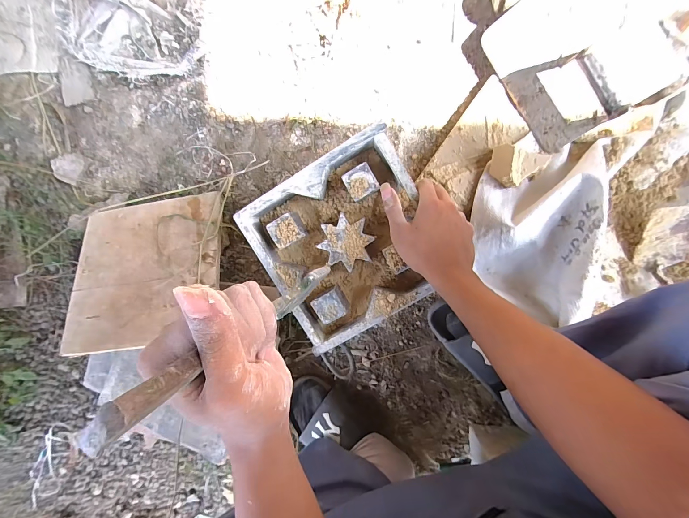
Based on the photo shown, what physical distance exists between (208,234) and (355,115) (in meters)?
0.32

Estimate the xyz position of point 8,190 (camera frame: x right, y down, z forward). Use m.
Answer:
(-0.622, -0.126, 0.573)

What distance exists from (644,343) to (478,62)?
445 mm

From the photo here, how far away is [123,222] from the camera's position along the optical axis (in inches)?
21.26

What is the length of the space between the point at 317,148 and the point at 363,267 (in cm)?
22.9

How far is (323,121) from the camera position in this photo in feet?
1.71

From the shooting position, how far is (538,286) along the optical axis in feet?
1.66

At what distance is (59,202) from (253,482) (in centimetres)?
64.9

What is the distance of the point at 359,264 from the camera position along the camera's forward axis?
0.45m

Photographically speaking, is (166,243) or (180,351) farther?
(166,243)

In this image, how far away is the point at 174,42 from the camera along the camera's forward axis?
0.52m

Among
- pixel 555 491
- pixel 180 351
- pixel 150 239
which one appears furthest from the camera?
pixel 150 239

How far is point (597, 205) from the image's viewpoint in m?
0.43

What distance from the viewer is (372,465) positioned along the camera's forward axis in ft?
1.56

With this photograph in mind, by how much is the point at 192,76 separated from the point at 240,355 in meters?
0.56

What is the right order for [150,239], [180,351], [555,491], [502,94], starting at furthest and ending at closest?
1. [150,239]
2. [502,94]
3. [555,491]
4. [180,351]

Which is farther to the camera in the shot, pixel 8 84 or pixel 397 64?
pixel 8 84

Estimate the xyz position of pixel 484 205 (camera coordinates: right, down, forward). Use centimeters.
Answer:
(21.6, -8.2, 47.7)

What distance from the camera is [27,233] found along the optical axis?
56.6 cm

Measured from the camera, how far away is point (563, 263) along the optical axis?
0.46m

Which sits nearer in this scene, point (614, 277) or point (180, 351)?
point (180, 351)

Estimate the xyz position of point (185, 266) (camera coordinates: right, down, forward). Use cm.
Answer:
(-25.9, 1.3, 50.4)

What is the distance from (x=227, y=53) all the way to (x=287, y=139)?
0.558 ft
